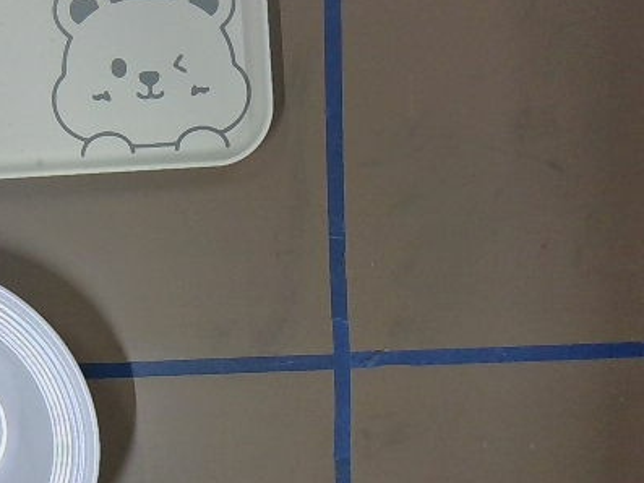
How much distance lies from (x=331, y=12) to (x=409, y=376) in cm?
22.4

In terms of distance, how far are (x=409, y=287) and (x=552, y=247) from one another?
0.09m

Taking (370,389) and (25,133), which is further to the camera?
(370,389)

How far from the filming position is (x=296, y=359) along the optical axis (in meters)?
0.47

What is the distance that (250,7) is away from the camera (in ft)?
1.45

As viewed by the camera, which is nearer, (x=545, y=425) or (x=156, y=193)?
(x=156, y=193)

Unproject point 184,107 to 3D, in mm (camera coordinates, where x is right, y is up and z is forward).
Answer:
(-81, 79, 446)

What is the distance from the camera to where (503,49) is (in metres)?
0.46

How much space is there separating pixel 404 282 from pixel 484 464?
0.13m

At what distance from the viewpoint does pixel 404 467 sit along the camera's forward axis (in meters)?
0.48

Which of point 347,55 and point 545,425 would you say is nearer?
point 347,55

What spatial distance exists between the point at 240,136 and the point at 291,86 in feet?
0.14

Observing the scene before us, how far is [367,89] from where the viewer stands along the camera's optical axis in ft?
1.49

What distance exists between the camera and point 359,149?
1.499 feet

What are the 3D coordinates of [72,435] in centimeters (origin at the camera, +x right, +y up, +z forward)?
(-14.9, -11.5, 43.4)

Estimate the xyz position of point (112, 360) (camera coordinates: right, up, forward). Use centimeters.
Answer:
(-13.0, -7.4, 45.8)

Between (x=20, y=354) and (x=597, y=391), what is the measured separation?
0.35 meters

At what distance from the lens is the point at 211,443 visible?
18.40 inches

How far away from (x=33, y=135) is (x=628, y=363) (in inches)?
15.31

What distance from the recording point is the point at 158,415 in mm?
463

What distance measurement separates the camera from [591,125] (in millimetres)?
466
